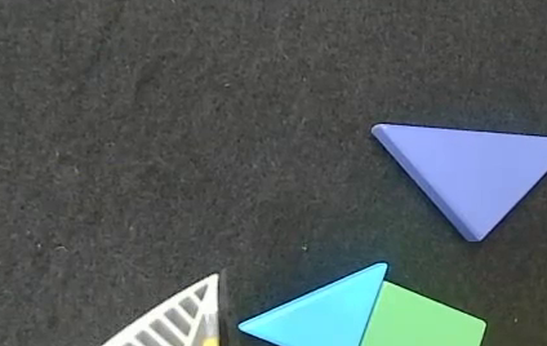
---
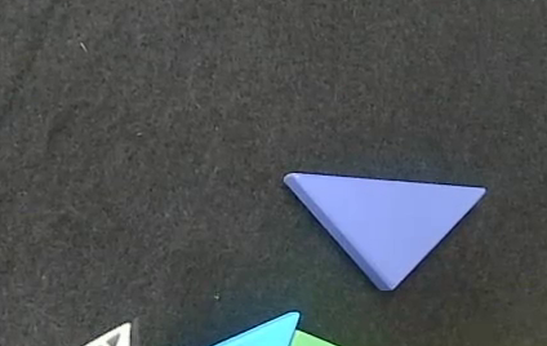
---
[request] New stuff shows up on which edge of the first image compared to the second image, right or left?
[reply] left
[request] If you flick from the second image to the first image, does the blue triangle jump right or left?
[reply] right
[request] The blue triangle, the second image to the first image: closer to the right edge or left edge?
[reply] right edge
